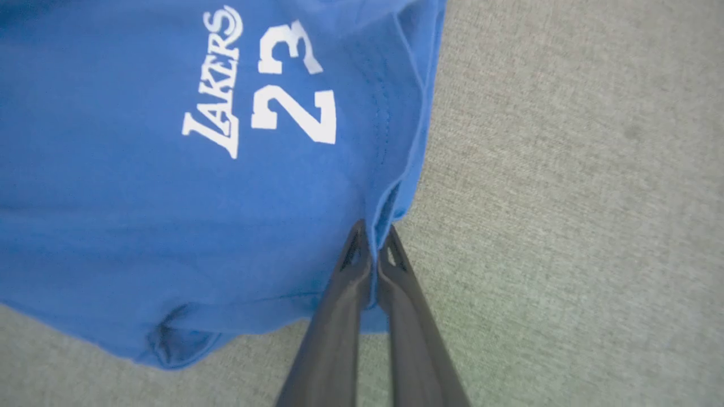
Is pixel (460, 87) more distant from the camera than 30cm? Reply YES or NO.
NO

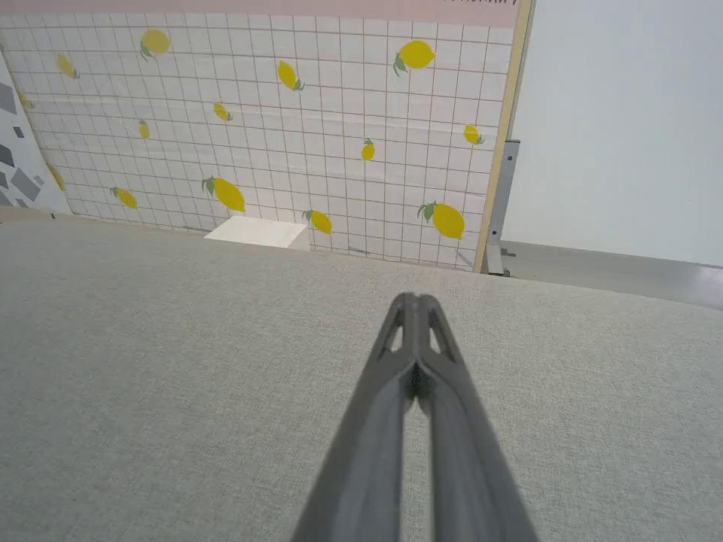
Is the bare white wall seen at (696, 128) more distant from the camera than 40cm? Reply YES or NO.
YES

